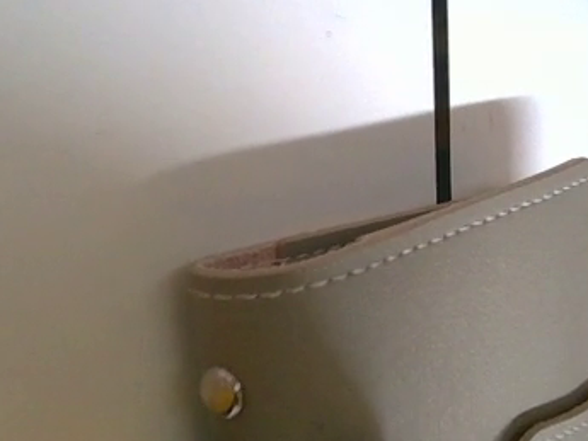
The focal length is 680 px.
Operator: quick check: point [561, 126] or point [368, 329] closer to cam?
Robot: point [368, 329]
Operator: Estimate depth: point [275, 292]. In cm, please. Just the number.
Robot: 8.2
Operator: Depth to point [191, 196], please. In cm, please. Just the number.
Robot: 9.0
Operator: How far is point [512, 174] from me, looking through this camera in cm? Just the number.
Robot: 13.1
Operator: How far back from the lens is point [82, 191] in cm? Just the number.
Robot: 8.1
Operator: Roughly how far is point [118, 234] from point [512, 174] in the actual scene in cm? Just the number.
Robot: 8.0
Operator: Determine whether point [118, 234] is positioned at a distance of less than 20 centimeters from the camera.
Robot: yes
